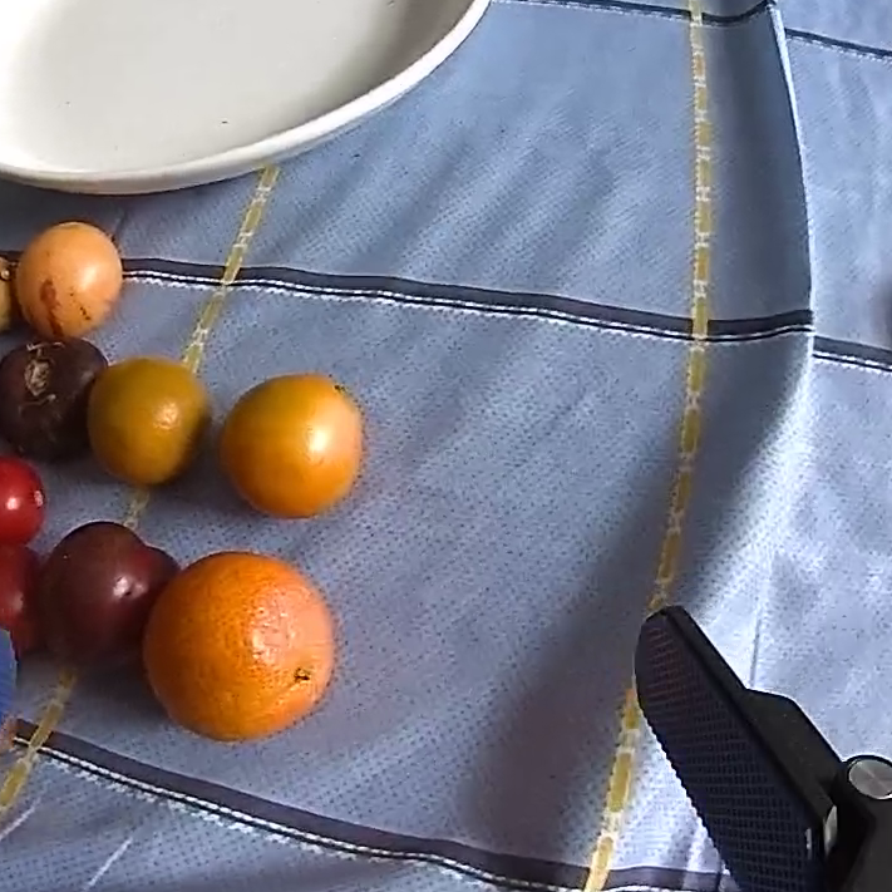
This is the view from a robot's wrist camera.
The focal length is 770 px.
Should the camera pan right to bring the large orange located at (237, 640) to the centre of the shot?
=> No
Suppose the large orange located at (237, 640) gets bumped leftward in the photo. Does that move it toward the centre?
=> No
